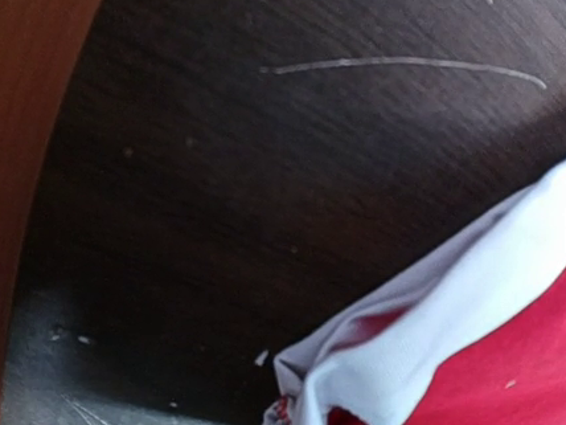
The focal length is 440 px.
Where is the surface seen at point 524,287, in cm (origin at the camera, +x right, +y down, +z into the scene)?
(4.9, 1.5, 8.0)

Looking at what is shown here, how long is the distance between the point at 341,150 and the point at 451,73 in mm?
23

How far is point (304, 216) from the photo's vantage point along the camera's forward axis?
0.073 m

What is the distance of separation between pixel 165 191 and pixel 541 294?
7.8cm

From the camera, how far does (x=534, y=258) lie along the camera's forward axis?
0.256ft

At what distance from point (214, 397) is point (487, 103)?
79 mm

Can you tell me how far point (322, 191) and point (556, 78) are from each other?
0.171ft

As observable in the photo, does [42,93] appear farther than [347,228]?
No

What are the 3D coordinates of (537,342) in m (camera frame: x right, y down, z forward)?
(0.059, 0.030, 0.088)

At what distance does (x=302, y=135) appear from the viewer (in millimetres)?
66

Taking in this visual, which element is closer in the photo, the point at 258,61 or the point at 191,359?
the point at 258,61

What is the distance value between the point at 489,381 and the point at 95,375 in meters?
0.086

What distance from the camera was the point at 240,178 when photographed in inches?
2.64

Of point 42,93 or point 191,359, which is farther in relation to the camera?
point 191,359

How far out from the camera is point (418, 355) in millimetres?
77

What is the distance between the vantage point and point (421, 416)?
0.300ft

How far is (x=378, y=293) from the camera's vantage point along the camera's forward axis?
0.082 meters

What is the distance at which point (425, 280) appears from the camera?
0.079 metres

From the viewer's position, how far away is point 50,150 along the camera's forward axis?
0.058m

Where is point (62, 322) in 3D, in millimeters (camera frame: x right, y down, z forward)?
(-39, 19, 70)
